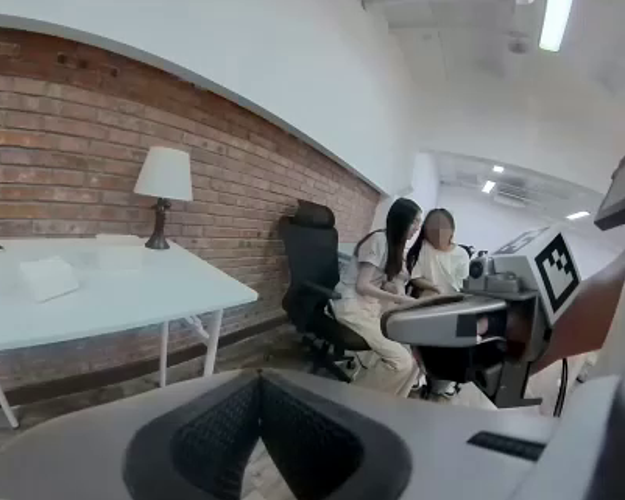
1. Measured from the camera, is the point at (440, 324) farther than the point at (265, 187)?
no
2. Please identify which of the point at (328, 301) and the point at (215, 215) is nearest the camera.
point at (215, 215)
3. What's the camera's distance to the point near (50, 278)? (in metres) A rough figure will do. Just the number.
0.27
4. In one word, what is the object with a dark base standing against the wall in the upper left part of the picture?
Lamp
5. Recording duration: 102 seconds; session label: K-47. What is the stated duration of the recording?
The stated duration of the recording is 102 seconds.
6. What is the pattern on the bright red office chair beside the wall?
The chair is plain black, not red.
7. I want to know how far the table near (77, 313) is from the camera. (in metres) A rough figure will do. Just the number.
0.28
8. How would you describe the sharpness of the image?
Somewhat soft and blurry
